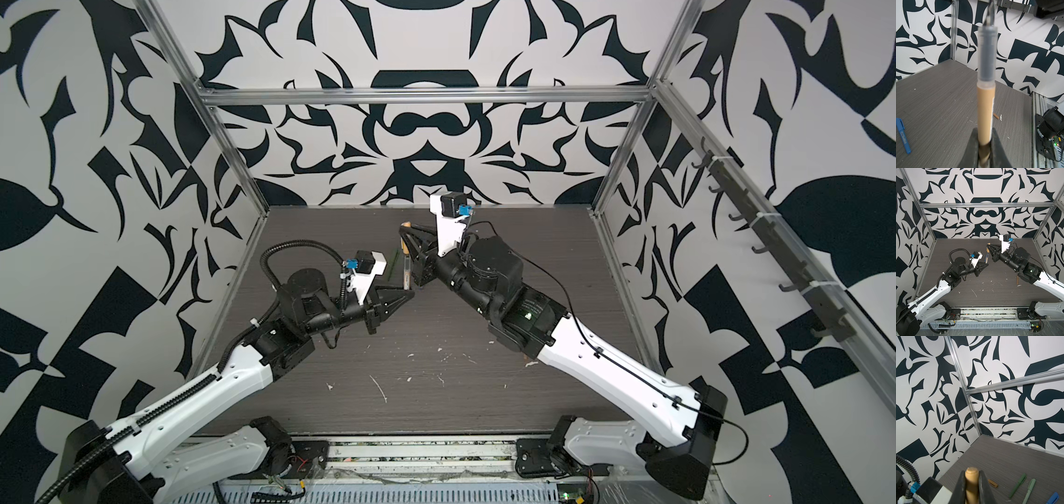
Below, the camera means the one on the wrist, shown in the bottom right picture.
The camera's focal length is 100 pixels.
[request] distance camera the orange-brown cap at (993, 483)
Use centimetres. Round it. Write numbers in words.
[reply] Fifty-one centimetres
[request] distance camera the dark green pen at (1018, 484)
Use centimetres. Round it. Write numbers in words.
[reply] Forty-eight centimetres
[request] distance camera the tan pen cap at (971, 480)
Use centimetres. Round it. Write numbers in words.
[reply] Eight centimetres
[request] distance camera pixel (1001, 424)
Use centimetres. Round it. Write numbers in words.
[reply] Seventy-five centimetres
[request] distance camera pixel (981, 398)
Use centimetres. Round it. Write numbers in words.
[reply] Seventy-six centimetres
